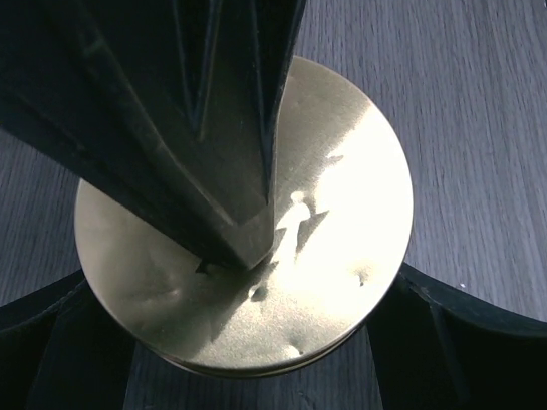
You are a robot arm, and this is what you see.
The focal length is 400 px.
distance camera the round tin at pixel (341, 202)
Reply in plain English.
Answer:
The picture puts the round tin at pixel (341, 202) at a depth of 3.6 inches.
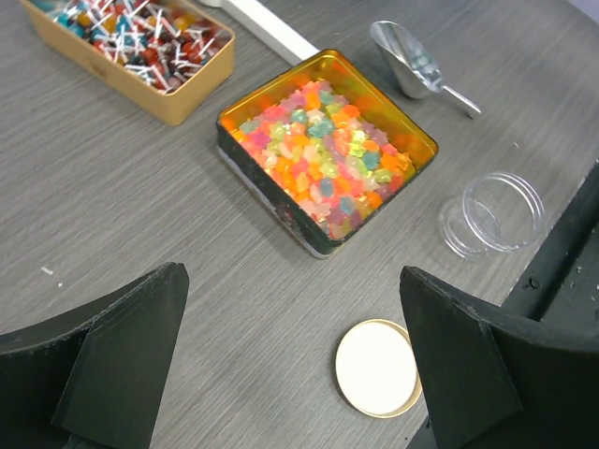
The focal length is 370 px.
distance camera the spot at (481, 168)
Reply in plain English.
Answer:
The picture puts the spot at (481, 168) at a depth of 17.9 inches.
